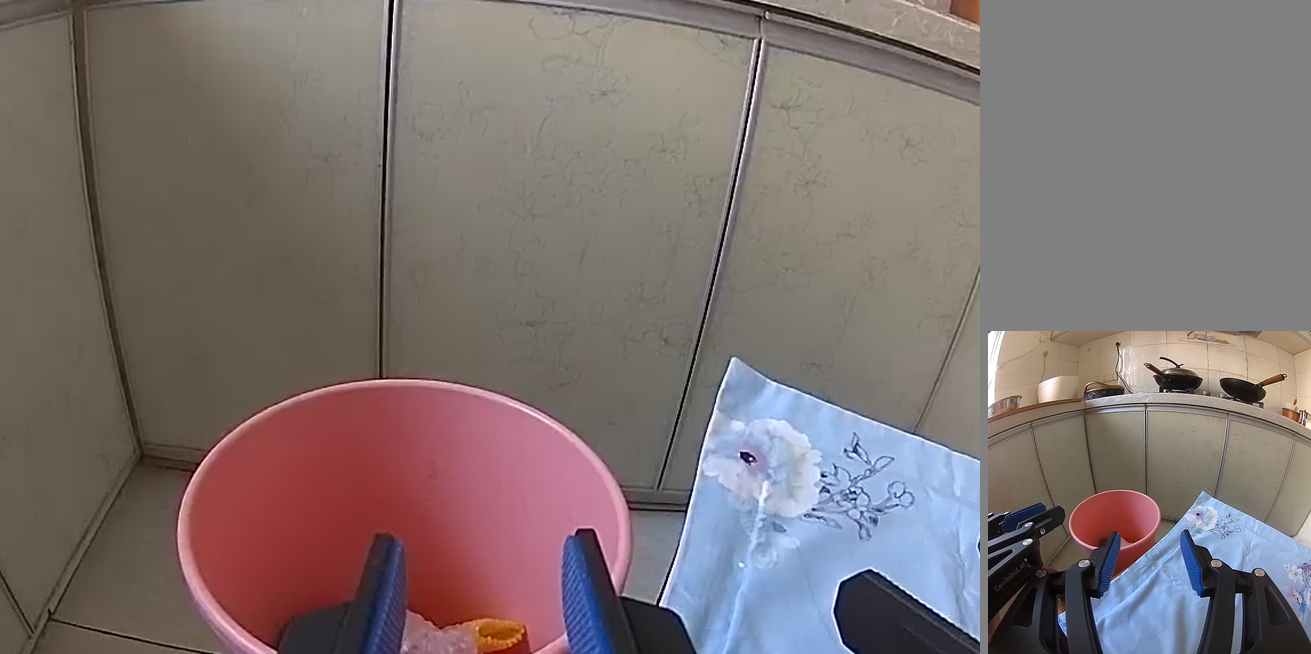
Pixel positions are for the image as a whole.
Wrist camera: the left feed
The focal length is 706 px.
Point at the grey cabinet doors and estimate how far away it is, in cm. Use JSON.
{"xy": [562, 197], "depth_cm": 76.7}
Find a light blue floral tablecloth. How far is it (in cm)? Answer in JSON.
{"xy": [825, 505], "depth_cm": 37.6}
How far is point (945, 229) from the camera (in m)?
0.759
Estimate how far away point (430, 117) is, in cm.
72.1
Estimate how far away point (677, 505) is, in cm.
101.5
